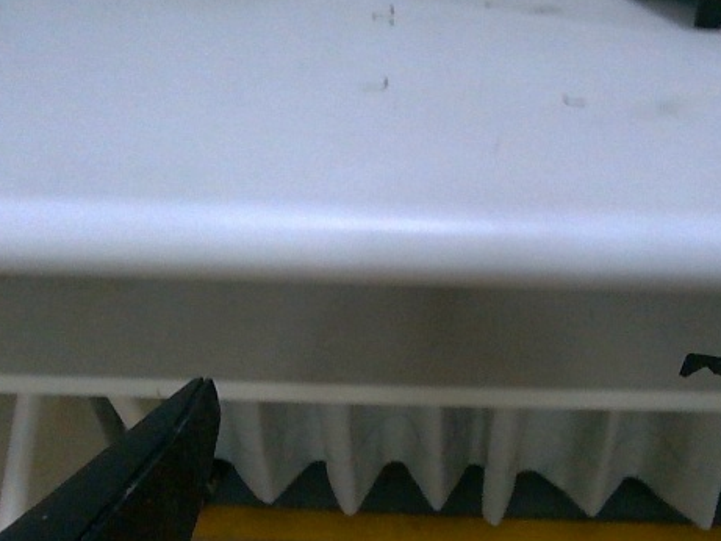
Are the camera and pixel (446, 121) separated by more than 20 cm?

Yes

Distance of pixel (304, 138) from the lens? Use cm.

Pixel (304, 138) sits about 30.3 cm away.

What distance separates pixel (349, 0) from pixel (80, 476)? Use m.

It comes to 0.548 m.

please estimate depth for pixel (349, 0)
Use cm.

The depth is 55.5 cm.

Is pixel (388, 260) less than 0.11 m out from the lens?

No

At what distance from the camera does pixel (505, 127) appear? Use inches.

Maybe 12.3 in.

